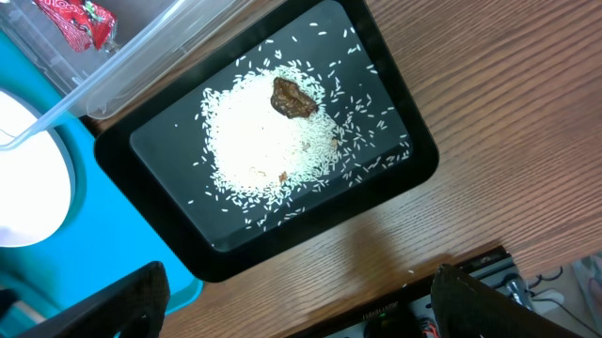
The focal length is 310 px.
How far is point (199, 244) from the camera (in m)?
0.345
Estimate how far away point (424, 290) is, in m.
0.342
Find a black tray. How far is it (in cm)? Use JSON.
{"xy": [147, 155], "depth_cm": 31.8}
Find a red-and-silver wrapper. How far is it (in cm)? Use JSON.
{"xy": [85, 22], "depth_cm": 22.8}
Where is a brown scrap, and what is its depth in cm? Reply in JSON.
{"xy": [292, 102], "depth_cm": 28.4}
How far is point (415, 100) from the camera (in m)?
0.285
